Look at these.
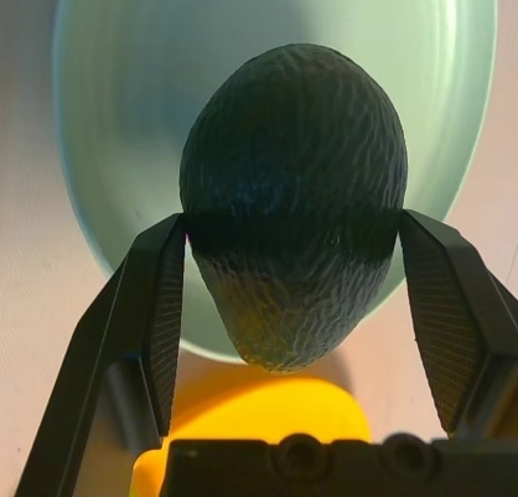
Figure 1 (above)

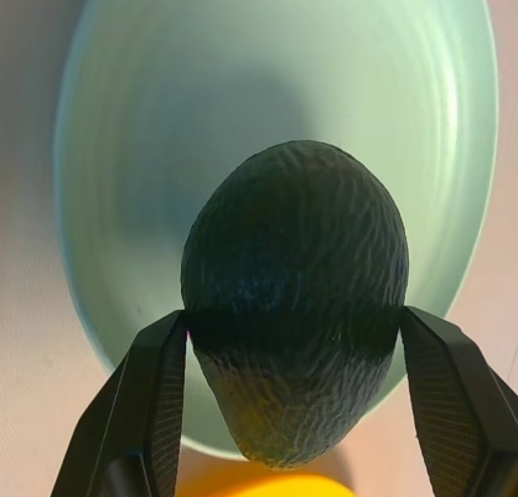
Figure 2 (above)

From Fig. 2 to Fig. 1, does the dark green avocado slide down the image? No
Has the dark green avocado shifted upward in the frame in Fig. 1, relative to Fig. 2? Yes
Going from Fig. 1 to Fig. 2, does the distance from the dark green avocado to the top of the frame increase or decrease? Increase
